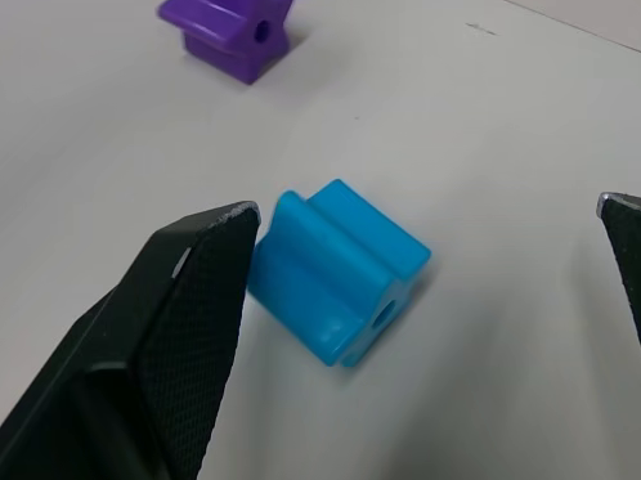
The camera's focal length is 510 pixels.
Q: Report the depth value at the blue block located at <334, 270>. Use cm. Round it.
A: It's about 10 cm away.
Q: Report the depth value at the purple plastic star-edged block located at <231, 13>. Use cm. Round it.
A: It's about 15 cm away.
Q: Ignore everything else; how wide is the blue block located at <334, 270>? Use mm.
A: Around 33 mm across.
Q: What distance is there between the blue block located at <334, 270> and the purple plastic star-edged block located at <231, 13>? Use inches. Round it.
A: ~4 in
